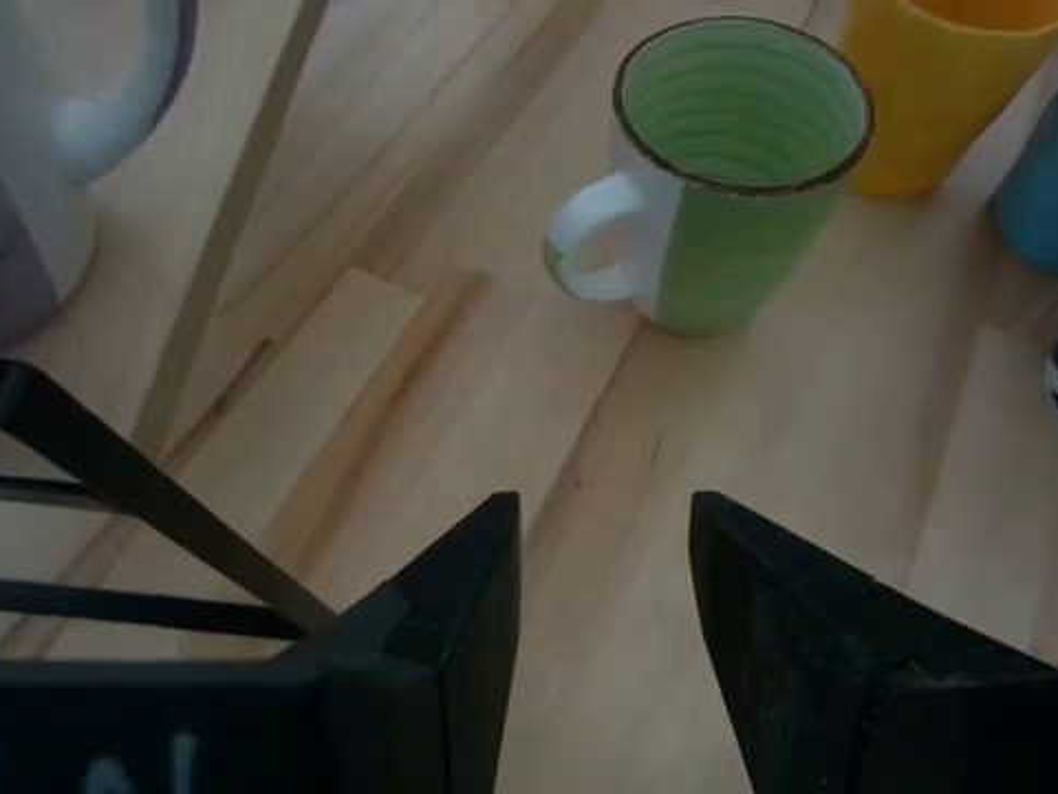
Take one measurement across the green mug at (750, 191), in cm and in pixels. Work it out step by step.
Real span ≈ 7.4 cm
Endpoints: (619, 132), (822, 223)
Span in the image = √((822 - 619)² + (223 - 132)²) = 222 px
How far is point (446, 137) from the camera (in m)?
0.372
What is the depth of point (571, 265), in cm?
26.0
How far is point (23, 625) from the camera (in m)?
0.256
